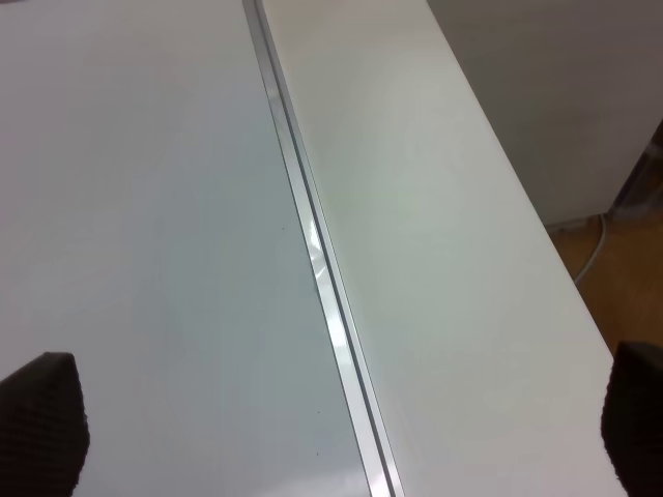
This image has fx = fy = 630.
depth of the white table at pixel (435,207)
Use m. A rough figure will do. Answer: Its depth is about 0.46 metres.
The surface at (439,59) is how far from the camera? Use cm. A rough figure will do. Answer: 56 centimetres.
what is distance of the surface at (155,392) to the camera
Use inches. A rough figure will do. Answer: Looks like 14 inches.
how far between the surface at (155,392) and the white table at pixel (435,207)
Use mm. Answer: Close to 227 millimetres.
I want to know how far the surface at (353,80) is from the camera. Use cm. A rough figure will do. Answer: Depth: 53 centimetres.
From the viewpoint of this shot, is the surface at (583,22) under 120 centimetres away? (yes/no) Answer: Yes.
